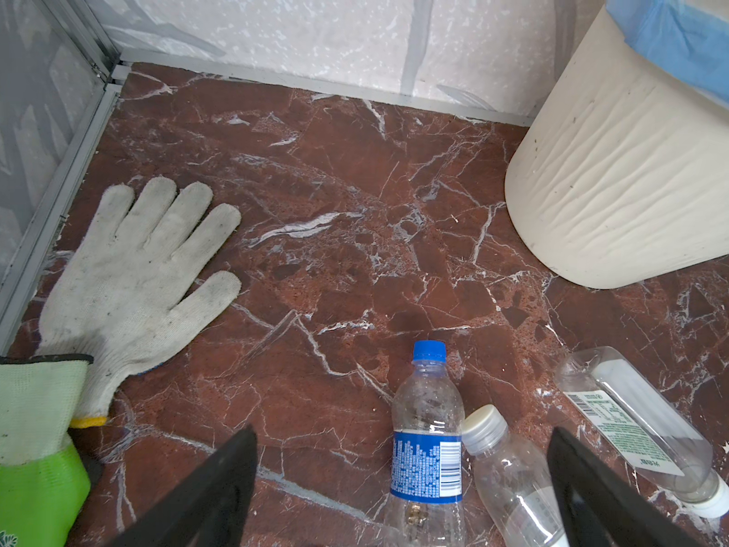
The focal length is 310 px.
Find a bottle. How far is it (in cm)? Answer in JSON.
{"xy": [669, 452], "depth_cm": 26.2}
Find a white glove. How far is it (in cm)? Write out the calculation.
Position in the image: (113, 314)
Edges: (82, 242), (182, 347)
Apparent span = sqrt((182 - 82)^2 + (347 - 242)^2) = 145 px
Real span: about 13.6 cm
Depth = focal length * real span / apparent span = 310 * 13.6 / 145 = 29.1 cm
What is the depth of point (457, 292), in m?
0.342
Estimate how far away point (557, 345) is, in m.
0.343
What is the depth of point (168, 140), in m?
0.340
